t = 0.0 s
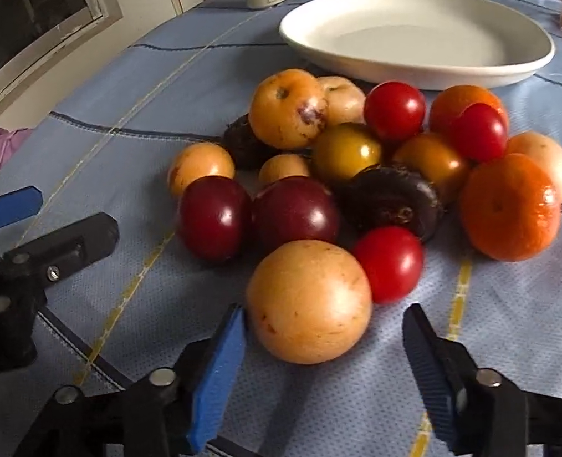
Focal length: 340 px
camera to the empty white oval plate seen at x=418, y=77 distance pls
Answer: Looks like 8.6 inches.
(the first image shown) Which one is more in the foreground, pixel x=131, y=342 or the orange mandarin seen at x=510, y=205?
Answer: the orange mandarin seen at x=510, y=205
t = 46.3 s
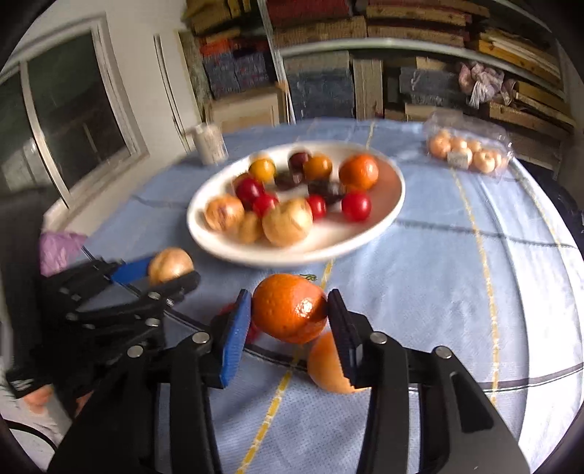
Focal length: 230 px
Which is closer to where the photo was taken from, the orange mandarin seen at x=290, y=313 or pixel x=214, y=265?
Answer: The orange mandarin seen at x=290, y=313 is in front.
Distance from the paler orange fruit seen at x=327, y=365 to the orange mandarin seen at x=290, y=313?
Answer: My estimate is 1.6 inches.
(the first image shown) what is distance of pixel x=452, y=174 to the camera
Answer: It's roughly 6.0 inches from the lens.
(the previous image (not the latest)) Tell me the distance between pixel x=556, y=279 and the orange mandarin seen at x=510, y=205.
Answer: Straight line: 2.1 inches.
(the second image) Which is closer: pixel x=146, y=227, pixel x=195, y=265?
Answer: Pixel x=195, y=265 is in front.
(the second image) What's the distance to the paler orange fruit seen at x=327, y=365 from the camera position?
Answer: Roughly 4.4 inches.
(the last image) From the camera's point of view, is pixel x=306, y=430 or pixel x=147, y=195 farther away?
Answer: I'd go with pixel x=147, y=195.
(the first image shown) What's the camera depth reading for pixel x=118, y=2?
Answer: Roughly 41.5 inches from the viewpoint.
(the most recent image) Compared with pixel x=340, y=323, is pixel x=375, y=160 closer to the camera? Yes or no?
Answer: No.
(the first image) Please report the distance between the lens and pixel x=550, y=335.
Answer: Close to 4.5 inches.
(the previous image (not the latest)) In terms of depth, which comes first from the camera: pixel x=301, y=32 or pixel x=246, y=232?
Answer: Pixel x=246, y=232 is closest.
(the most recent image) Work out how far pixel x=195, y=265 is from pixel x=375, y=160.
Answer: I get 10.1 inches.
